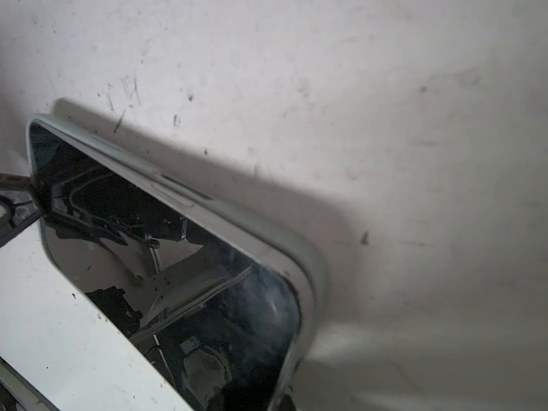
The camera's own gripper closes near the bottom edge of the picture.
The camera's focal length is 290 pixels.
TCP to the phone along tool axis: 17 millimeters
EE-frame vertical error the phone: 35 millimeters up
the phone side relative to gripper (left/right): left
